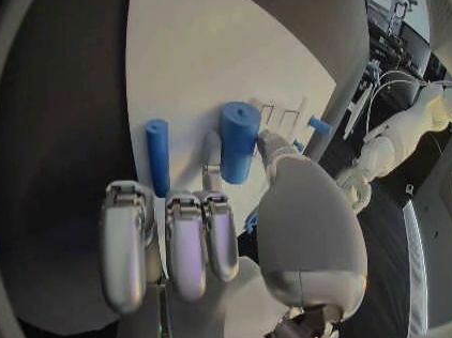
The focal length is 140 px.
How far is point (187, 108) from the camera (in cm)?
9.9
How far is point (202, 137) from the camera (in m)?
0.12
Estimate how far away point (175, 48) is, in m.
0.07
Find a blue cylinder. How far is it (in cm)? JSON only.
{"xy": [239, 141], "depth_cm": 12.0}
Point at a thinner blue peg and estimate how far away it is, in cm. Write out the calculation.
Position in the image: (156, 158)
Edges: (156, 119), (158, 197)
Size in the image = sqrt((158 - 156)**2 + (197 - 119)**2) = 78 px
Physical size ~ 4.8 cm
Depth = focal length * physical size / size in the image = 140 * 4.8 / 78 = 8.6 cm
